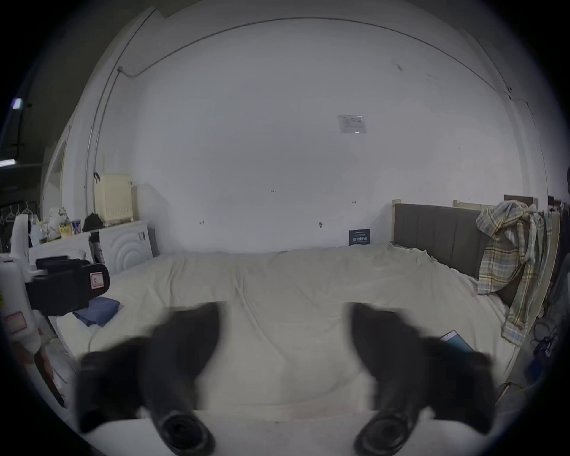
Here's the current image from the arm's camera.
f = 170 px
depth from camera for the surface at (x=330, y=128)
No need to be exact. approximately 114 cm
Compute the depth of the surface at (x=151, y=146) in camera coordinates. No need to be exact. approximately 127 cm
How far off is the surface at (x=278, y=185) from whoever took this picture? No need to be exact. approximately 124 cm
Which of the surface at (x=416, y=161) and the surface at (x=327, y=332) is at the front, depth-wise? the surface at (x=327, y=332)
Depth estimate for the surface at (x=356, y=145), please. No need to be exact. approximately 114 cm
